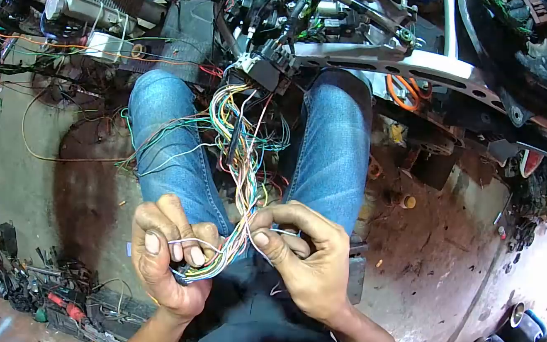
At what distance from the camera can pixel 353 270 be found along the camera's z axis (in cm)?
62.8

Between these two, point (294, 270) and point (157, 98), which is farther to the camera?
point (157, 98)

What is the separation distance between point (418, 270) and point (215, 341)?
108.9 cm

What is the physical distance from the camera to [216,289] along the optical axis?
0.385 meters

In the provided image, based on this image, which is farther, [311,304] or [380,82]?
[380,82]

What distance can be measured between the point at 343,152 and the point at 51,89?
1140mm

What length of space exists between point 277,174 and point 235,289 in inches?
18.58

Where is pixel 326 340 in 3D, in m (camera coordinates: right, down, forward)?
(0.081, 0.226, 0.285)

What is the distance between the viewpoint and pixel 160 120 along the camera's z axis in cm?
34.9

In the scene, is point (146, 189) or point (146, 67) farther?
point (146, 67)

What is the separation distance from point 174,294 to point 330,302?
14.6 cm

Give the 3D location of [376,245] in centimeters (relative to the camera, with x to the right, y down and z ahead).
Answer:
(43.2, 29.5, 95.9)

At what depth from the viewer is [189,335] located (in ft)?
1.235

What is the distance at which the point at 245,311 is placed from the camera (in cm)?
37.8

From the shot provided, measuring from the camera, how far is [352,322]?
25.2 centimetres

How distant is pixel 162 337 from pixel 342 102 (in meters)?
0.401

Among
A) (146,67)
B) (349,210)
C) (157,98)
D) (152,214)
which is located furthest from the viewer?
(146,67)

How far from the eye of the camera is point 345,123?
36.9 cm

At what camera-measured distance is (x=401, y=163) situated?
90.8 centimetres

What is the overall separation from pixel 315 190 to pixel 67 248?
1149mm

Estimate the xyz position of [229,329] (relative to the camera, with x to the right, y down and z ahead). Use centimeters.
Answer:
(-5.7, 22.3, 30.6)

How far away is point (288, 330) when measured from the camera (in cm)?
30.5

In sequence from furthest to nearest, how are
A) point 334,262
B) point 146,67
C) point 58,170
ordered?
1. point 58,170
2. point 146,67
3. point 334,262
